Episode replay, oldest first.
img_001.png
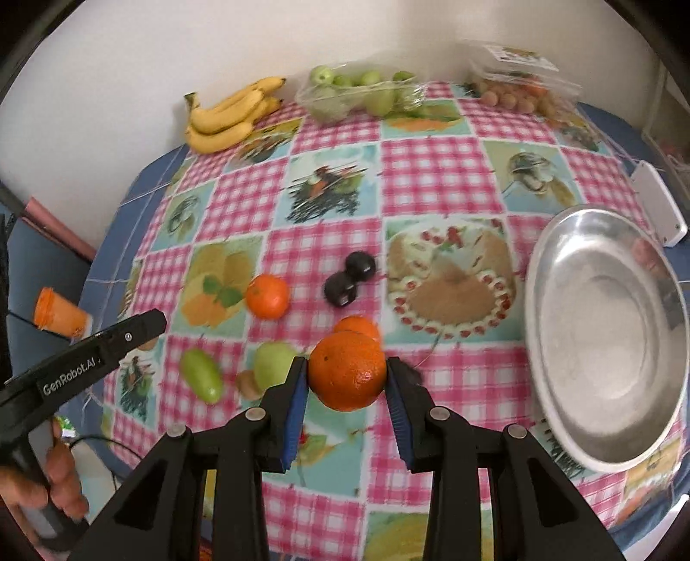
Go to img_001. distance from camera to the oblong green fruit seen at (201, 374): 0.20m
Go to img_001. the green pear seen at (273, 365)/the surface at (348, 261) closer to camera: The green pear seen at (273, 365)
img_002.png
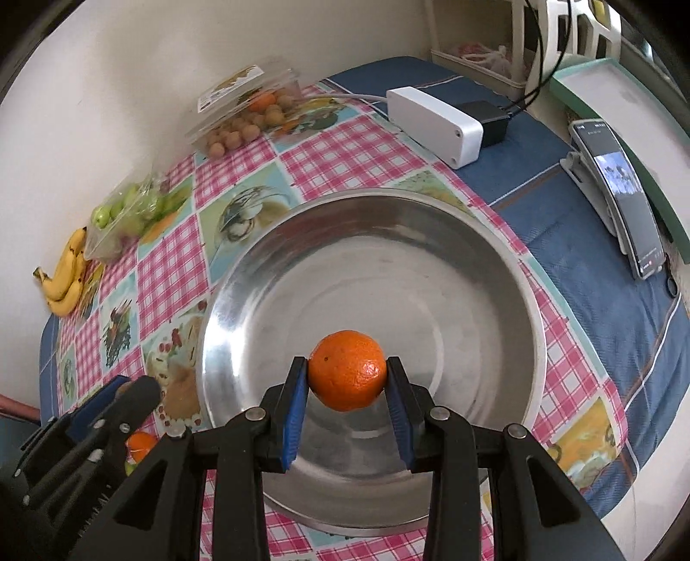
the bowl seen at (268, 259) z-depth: 0.20m
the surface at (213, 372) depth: 0.17m
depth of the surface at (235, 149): 0.32m
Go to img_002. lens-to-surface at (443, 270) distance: 0.18m
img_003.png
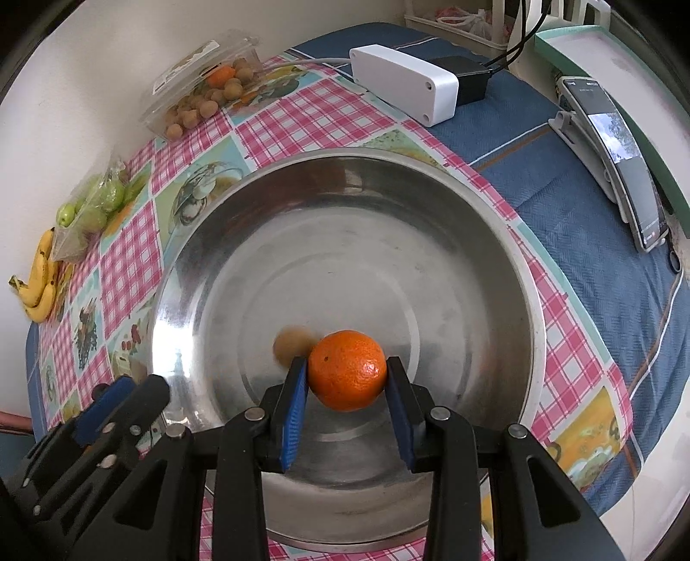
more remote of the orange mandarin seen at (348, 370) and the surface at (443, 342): The surface at (443, 342)
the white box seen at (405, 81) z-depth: 0.16m
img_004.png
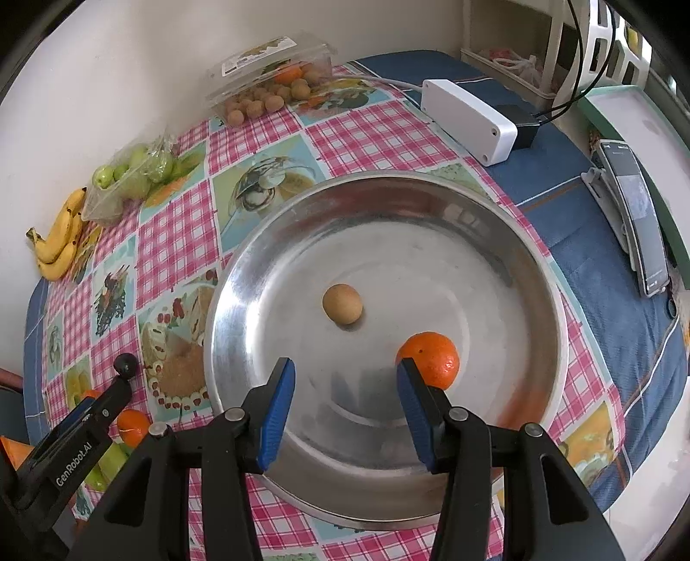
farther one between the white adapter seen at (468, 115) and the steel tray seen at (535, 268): The white adapter
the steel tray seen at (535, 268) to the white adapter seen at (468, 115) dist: 0.16m
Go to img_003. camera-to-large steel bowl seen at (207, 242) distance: 0.16m
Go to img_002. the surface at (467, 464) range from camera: 0.05m
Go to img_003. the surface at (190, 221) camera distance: 0.20m
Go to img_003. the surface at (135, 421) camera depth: 0.08m
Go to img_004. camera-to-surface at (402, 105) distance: 0.25m
